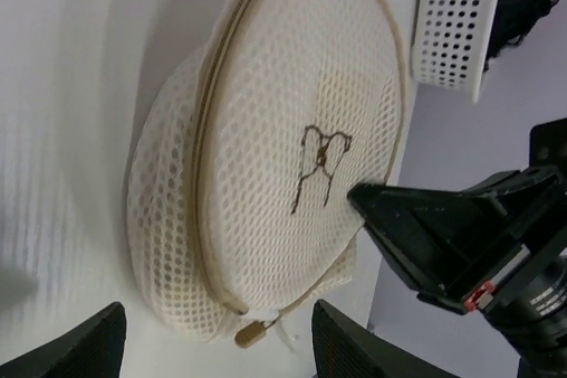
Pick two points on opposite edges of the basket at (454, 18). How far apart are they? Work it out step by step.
Physical span ≈ 8.4 cm
Opposite edges: (415, 31), (487, 44)
Span in pixels = √((487 − 415)² + (44 − 31)²) = 73 px
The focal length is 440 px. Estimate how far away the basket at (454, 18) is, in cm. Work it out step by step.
Distance from the camera = focal length × physical span / span in pixels = 440 × 8.4 / 73 = 50.6 cm
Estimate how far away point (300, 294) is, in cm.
22.4
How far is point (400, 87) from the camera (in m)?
0.234
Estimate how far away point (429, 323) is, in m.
0.748
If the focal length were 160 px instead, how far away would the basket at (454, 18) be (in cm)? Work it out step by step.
Distance from the camera = focal length × physical span / span in pixels = 160 × 8.4 / 73 = 18.4 cm
